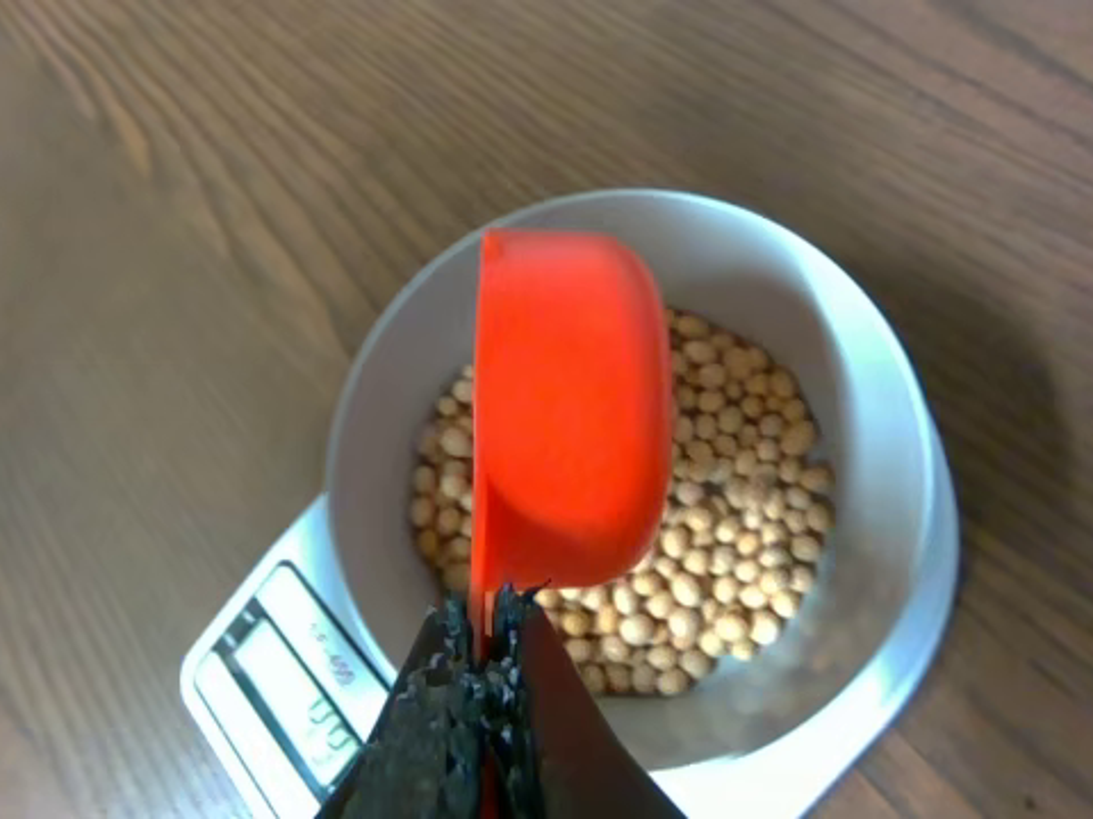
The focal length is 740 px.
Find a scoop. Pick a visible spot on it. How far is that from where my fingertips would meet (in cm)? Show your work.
Where the fingertips would meet: at (462, 676), depth ≈ 9.5 cm
Scoop: at (574, 412), depth ≈ 10.6 cm
Forward = object depth - fingertip depth = 10.6 - 9.5 = 1.1 cm
Right of the fingertips ≈ 1.6 cm
Down from the fingertips ≈ -3.4 cm
Total distance = sqrt(forward^2 + right^2 + down^2) = sqrt(1.1^2 + 1.6^2 + (-3.4)^2) = 3.9 cm
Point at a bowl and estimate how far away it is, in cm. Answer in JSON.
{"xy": [736, 269], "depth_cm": 16.2}
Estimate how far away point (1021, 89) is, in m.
0.22
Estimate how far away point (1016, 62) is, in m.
0.23
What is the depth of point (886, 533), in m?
0.14
